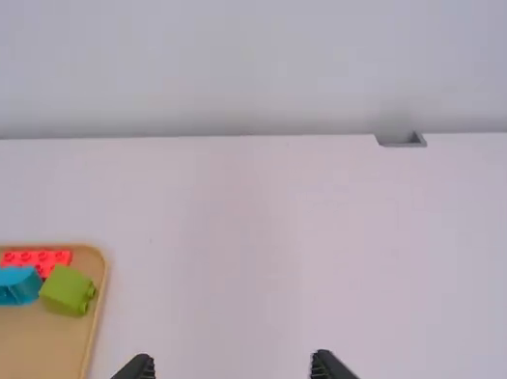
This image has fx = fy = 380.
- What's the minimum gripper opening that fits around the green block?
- 4.1 cm.
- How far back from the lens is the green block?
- 31.7 cm.
